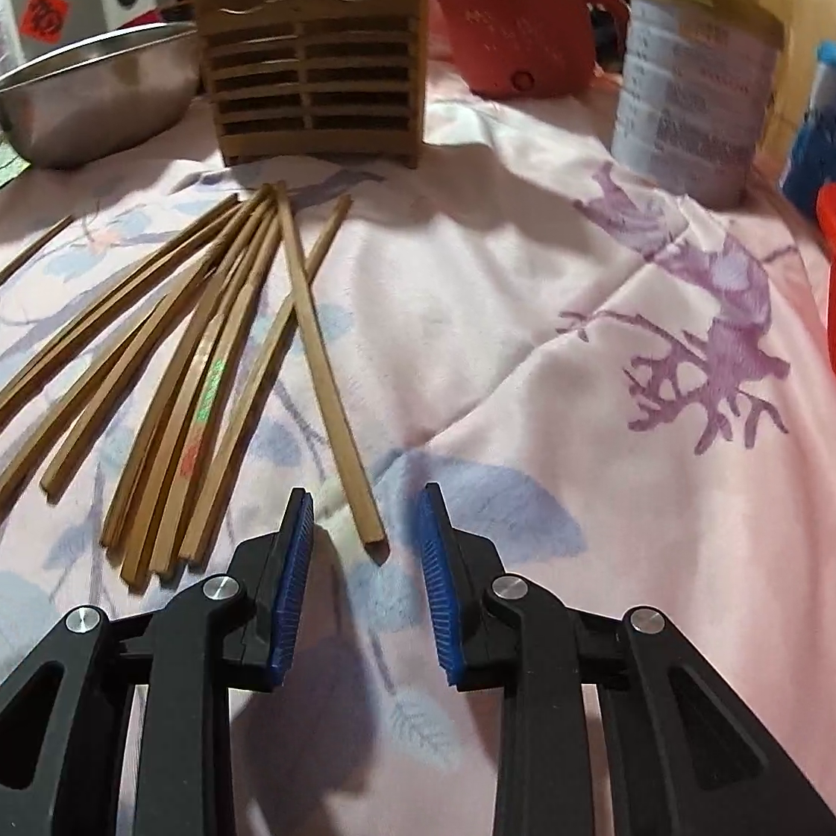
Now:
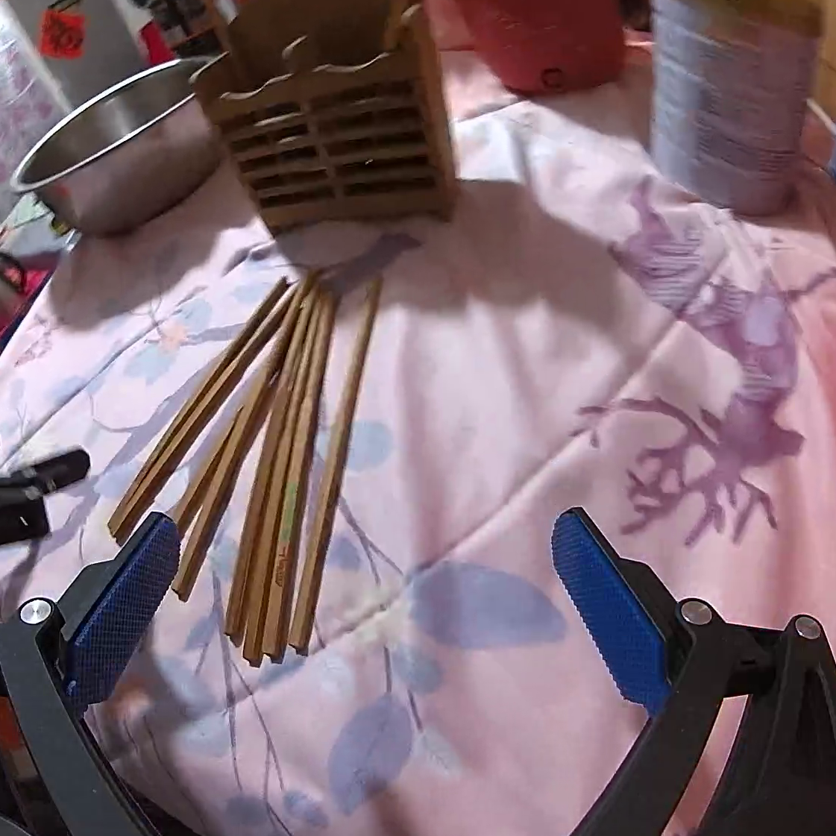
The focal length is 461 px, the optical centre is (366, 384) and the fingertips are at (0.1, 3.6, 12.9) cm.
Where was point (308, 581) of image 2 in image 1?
[221, 472]
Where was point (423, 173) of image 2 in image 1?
[398, 112]
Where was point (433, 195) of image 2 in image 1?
[404, 137]
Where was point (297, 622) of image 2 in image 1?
[198, 524]
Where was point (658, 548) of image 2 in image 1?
[668, 451]
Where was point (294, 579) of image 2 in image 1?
[204, 473]
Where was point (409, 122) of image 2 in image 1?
[396, 58]
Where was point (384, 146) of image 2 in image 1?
[365, 79]
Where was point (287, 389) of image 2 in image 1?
[224, 278]
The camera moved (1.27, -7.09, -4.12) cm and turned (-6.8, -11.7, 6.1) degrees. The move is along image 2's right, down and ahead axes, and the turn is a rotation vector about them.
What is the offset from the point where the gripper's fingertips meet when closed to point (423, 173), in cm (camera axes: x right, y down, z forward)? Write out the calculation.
Match in image 1: (398, 112)
Lens distortion: too large to triangulate
Estimated depth ≈ 26.1 cm
Right of the camera ≈ 3.5 cm
Down from the camera ≈ -13.0 cm
From the fingertips = (right, down, depth) - fingertips = (3.5, -13.0, 26.1) - (0.1, 3.6, 12.9) = (3.4, -16.6, 13.2) cm
Is that point where the fingertips would close? no
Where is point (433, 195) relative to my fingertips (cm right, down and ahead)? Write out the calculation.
Match in image 1: (404, 137)
Lens distortion: too large to triangulate
Estimated depth ≈ 27.3 cm
Right of the camera ≈ 4.3 cm
Down from the camera ≈ -12.1 cm
From the fingertips = (right, down, depth) - fingertips = (4.3, -12.1, 27.3) - (0.1, 3.6, 12.9) = (4.2, -15.7, 14.4) cm
Is that point where the fingertips would close? no
